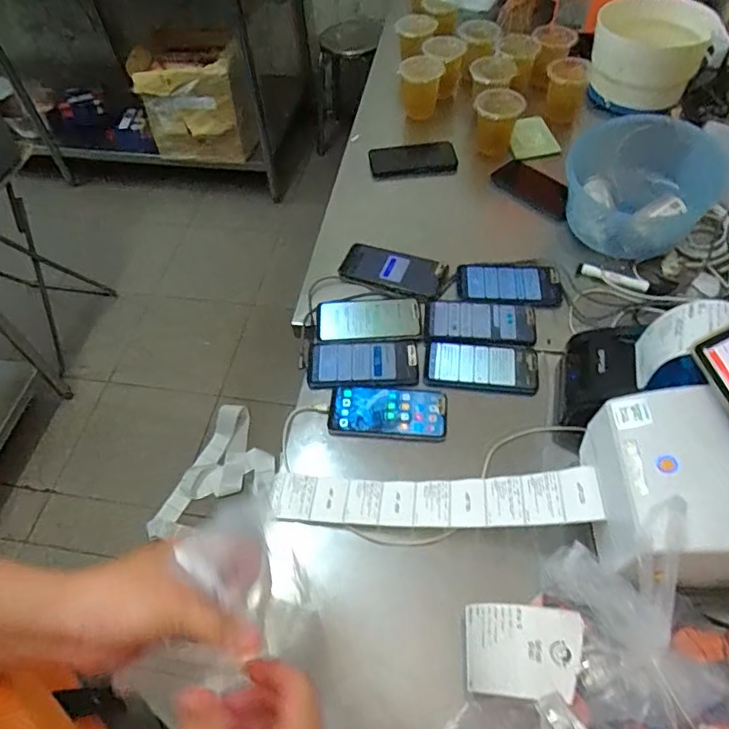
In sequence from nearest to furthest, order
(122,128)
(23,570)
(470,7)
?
(23,570), (470,7), (122,128)

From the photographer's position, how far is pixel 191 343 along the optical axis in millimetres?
1962

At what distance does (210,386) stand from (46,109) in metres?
1.491

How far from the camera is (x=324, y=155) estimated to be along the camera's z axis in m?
2.322

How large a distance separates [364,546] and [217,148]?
1791 millimetres

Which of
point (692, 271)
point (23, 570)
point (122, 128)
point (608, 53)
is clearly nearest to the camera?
point (23, 570)

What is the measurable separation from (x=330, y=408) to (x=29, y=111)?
7.356 ft

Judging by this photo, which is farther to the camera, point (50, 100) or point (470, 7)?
point (50, 100)

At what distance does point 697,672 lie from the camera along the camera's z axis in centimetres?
51.4

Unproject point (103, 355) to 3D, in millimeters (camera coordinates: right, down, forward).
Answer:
(-909, -30, 1904)

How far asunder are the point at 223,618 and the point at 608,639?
375 millimetres

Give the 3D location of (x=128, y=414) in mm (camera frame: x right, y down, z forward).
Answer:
(-779, 166, 1802)

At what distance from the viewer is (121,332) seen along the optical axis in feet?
6.425

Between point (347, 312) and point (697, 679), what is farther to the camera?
point (347, 312)

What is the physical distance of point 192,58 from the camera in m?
2.065

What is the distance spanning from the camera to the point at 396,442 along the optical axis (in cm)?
73.3

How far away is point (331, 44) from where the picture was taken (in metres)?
2.130

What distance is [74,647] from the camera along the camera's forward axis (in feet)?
1.158

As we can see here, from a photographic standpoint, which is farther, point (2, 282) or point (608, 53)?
point (2, 282)

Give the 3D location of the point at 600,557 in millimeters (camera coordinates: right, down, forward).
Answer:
(249, 204, 577)

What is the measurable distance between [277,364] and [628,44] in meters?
1.326

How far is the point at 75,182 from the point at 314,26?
4.227ft

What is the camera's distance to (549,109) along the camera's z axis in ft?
3.586
